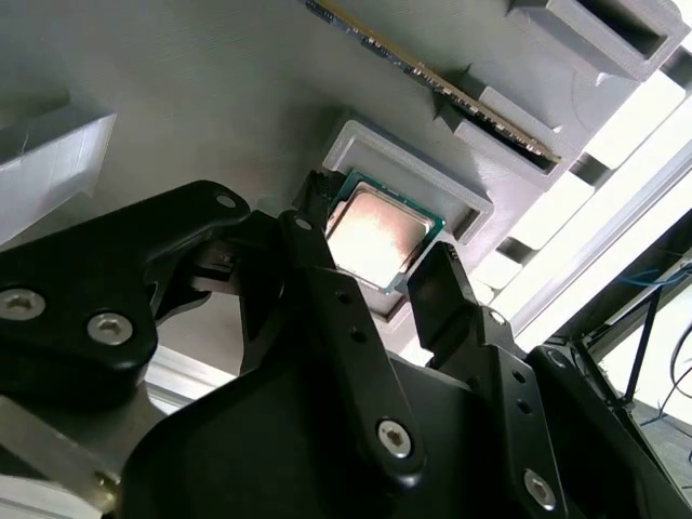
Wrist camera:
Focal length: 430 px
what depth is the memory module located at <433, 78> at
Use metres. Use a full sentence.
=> Along the camera's viewing axis, the memory module located at <433, 78> is 0.112 m out.
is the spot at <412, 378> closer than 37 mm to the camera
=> no
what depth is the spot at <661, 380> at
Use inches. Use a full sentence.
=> The depth of the spot at <661, 380> is 47.6 in.
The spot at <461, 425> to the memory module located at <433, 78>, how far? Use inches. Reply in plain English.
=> Straight-line distance, the spot at <461, 425> to the memory module located at <433, 78>: 3.3 in.
